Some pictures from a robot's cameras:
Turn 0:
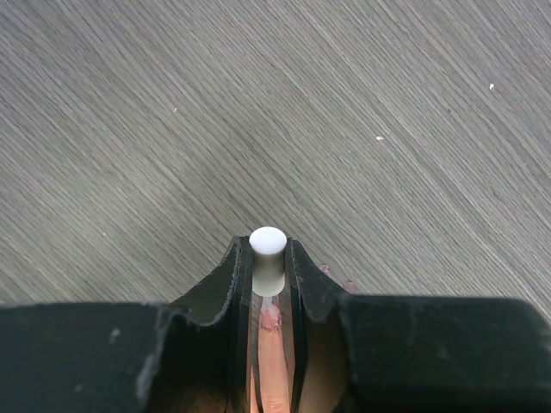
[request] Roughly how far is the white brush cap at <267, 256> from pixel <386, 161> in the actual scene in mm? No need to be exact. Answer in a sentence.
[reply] As the crow flies, the white brush cap at <267, 256> to pixel <386, 161> is 95 millimeters.
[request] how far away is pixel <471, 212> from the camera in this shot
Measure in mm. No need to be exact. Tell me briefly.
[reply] The depth of pixel <471, 212> is 193 millimeters.
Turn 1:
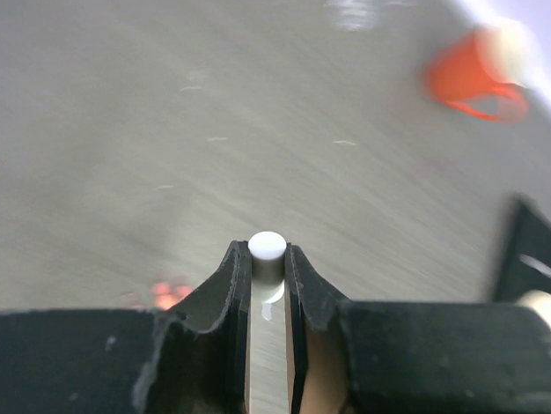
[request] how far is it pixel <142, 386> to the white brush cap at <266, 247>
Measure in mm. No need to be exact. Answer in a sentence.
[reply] Measured point to point, pixel <142, 386> and the white brush cap at <266, 247> are 105 millimeters apart.
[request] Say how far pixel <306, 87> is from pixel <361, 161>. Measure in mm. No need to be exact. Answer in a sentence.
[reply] Measured point to point, pixel <306, 87> and pixel <361, 161> are 112 millimeters apart.
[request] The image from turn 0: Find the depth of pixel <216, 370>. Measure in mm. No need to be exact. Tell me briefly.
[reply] The depth of pixel <216, 370> is 57 millimeters.
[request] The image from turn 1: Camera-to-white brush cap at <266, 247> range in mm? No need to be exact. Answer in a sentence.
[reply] The z-distance from the camera to the white brush cap at <266, 247> is 135 millimeters.
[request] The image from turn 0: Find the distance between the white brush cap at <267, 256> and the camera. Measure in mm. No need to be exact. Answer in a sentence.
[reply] The camera depth at the white brush cap at <267, 256> is 135 millimeters.
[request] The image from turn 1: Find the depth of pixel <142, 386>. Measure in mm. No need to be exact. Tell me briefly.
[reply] The range from the camera to pixel <142, 386> is 31 millimeters.
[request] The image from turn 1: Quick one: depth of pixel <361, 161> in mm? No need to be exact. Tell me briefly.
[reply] Pixel <361, 161> lies at roughly 427 millimeters from the camera.
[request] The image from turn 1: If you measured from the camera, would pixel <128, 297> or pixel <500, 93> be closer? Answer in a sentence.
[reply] Comparing pixel <128, 297> and pixel <500, 93>, the smaller distance from the camera belongs to pixel <128, 297>.
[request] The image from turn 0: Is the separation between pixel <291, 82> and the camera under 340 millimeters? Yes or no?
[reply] Yes.
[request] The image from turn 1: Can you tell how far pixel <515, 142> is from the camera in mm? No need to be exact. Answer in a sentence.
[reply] Seen from the camera, pixel <515, 142> lies at a depth of 580 millimeters.
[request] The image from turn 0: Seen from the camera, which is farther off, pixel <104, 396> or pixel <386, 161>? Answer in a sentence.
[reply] Measured from the camera, the farther of pixel <104, 396> and pixel <386, 161> is pixel <386, 161>.
